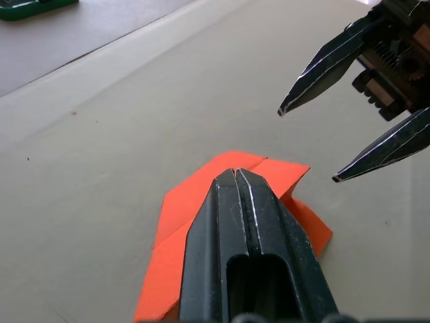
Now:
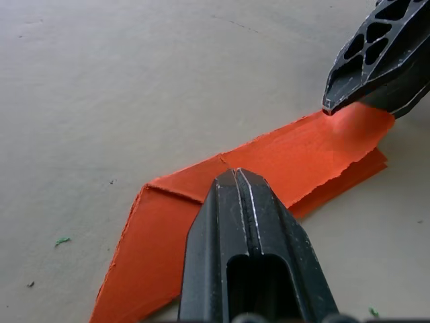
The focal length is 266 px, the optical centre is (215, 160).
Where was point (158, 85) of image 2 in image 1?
hidden
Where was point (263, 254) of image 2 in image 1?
on the gripper
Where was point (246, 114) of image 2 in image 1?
hidden
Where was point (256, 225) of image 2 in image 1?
on the gripper
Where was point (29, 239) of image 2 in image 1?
out of view
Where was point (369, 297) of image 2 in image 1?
out of view
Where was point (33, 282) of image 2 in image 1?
out of view
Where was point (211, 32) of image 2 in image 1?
hidden
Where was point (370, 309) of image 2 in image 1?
out of view
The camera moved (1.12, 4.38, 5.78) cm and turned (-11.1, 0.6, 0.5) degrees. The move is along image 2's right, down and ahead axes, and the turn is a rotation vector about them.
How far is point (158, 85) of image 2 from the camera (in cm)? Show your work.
Match in image 1: hidden, so can't triangulate
Depth by eye ≈ 13.2 cm
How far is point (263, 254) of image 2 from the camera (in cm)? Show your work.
Match in image 1: it moves with the camera, so can't triangulate
Depth by eye ≈ 5.7 cm
